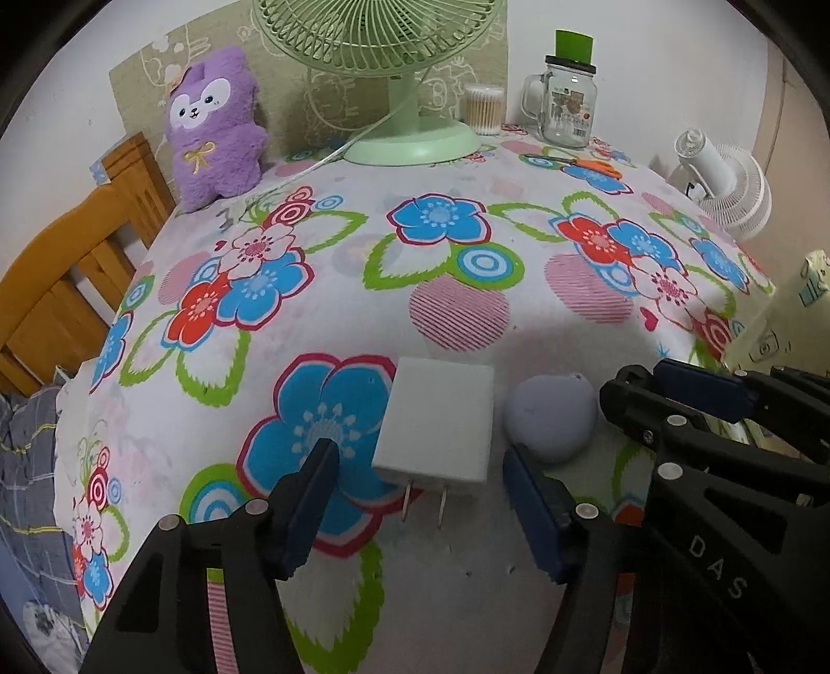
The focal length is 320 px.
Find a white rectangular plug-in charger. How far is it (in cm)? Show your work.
Position in the image: (436, 428)
Opposite edges: (378, 435), (490, 450)
Span in the image = √((490 − 378)² + (450 − 435)²) = 113 px
Physical span ≈ 3.8 cm
Distance = focal length × physical span / span in the image = 320 × 3.8 / 113 = 10.8 cm
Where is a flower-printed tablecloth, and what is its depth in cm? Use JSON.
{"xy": [467, 321], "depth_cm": 16.3}
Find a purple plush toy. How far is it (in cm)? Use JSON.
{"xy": [212, 129], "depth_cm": 22.9}
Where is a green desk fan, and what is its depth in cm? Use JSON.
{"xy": [409, 93], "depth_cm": 26.6}
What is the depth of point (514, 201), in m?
0.235
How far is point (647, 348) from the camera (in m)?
0.147
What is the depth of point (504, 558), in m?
0.100
